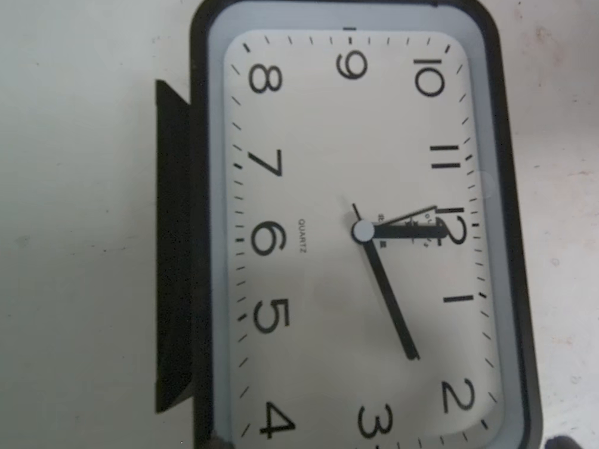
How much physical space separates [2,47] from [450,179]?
0.172m

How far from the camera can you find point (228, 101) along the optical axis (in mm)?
138

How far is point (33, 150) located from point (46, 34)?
0.043 m

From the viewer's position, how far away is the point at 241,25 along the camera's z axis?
0.461 feet

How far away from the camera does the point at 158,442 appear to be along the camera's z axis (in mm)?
153

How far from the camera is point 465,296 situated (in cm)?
12.0

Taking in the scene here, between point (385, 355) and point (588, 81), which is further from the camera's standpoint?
point (588, 81)

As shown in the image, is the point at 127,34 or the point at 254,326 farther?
the point at 127,34

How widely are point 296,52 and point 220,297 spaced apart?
0.079 meters

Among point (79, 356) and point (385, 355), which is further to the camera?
point (79, 356)

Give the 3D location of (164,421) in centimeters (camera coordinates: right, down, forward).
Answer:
(-4.4, 6.5, 15.4)

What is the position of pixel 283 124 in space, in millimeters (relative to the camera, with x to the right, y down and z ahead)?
(-4, -30, 136)

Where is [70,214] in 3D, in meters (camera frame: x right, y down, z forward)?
(-0.079, -0.003, 0.168)

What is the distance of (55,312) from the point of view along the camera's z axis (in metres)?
0.163

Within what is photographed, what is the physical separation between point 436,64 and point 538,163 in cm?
6.4

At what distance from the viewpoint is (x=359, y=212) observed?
12.9 cm

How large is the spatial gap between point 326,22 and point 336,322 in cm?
9.4

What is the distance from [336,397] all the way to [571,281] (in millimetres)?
107

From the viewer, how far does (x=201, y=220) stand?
126 mm

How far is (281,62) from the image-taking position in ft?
0.456

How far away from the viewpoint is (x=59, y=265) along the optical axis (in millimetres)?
166
